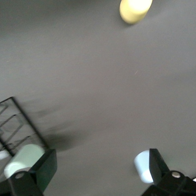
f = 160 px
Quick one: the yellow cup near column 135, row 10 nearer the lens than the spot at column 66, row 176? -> yes
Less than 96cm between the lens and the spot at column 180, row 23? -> yes
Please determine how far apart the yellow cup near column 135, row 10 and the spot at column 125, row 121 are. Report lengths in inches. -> approximately 13.3in
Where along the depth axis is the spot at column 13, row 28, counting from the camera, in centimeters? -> approximately 45.8cm
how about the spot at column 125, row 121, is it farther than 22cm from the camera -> yes
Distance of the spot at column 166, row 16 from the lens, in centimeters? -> approximately 43.5cm
